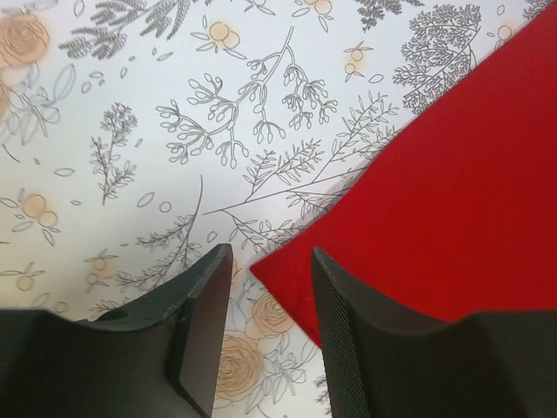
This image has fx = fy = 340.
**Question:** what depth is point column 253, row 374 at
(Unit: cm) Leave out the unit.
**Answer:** 19.9

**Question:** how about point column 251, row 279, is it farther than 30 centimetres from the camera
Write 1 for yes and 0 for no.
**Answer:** 0

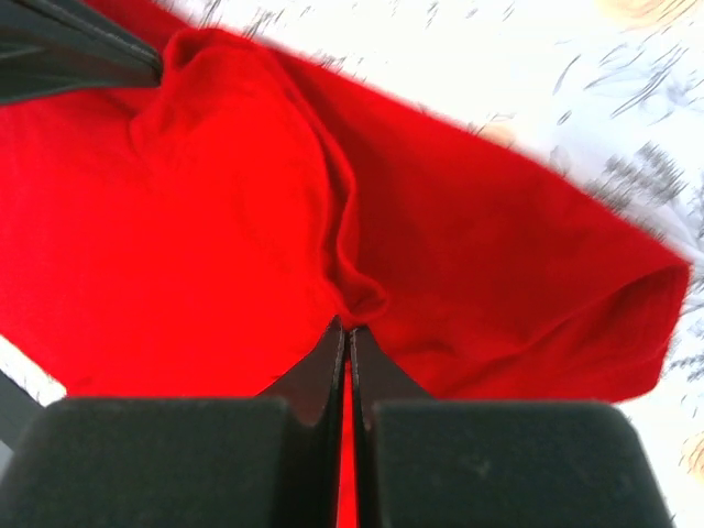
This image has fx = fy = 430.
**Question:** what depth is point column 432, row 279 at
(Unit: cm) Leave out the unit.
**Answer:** 18.1

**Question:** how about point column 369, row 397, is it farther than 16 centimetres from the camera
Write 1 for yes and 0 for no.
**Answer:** 0

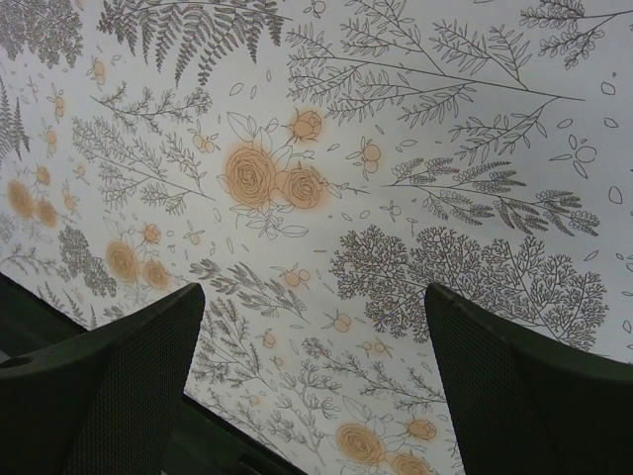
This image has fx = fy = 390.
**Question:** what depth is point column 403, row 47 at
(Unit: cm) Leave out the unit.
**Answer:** 20.3

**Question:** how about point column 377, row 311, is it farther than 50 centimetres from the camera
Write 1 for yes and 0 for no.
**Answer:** 0

